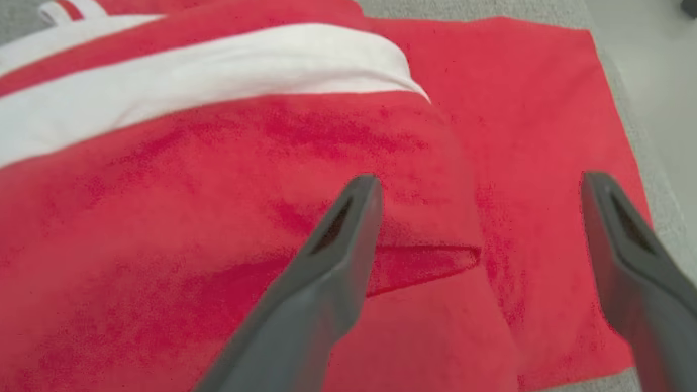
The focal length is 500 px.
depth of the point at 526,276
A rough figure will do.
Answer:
17 cm
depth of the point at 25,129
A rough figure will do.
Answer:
14 cm
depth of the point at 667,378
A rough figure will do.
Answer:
6 cm
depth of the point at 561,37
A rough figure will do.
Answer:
21 cm
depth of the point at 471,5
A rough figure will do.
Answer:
24 cm
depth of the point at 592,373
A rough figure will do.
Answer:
18 cm
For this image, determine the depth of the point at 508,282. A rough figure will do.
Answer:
17 cm
